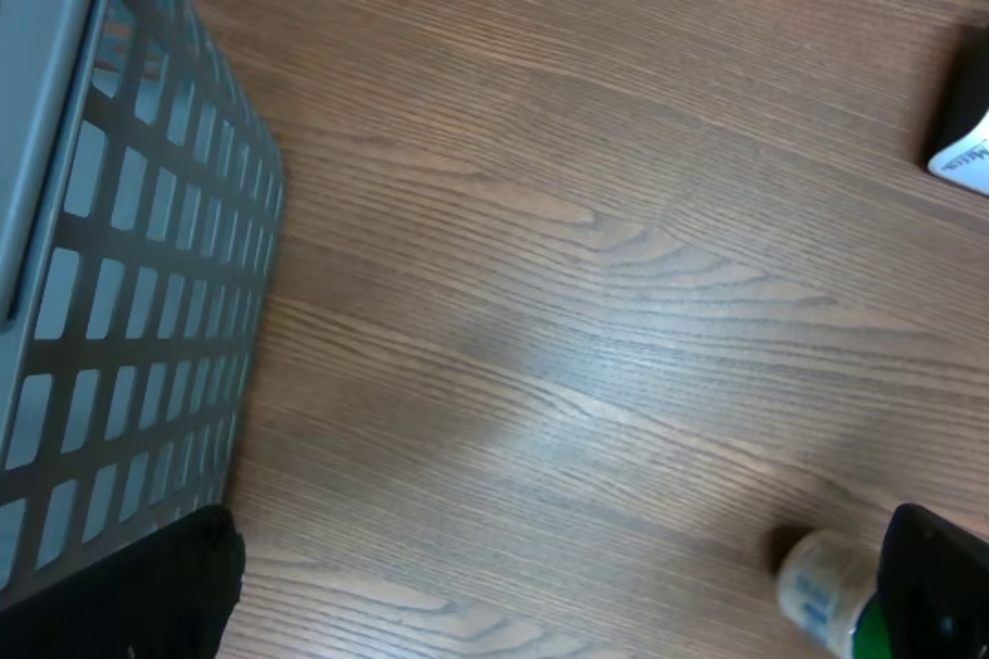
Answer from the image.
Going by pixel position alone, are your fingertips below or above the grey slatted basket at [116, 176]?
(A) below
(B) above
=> A
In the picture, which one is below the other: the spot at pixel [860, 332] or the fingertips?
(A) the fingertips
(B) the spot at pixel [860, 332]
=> A
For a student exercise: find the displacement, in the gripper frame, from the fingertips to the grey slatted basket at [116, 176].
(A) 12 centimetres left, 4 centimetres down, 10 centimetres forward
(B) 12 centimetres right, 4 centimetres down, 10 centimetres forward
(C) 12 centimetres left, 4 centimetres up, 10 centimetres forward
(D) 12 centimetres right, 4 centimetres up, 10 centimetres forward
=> C
